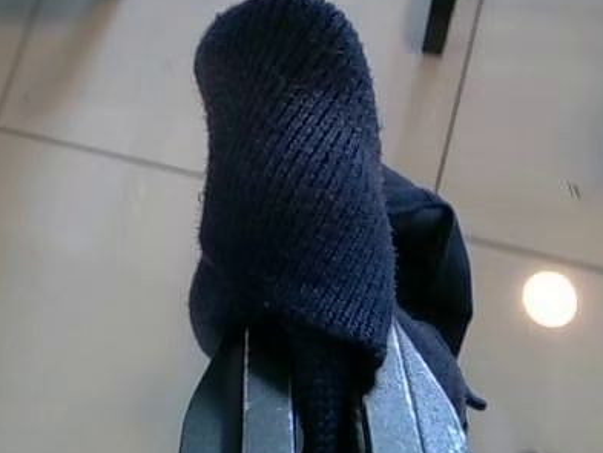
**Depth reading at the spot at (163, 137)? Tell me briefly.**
819 millimetres or so.

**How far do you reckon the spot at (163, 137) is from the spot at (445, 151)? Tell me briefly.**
~365 millimetres

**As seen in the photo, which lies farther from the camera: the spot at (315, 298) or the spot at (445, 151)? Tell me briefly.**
The spot at (445, 151).

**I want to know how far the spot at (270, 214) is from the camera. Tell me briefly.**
I'd say 79 millimetres.

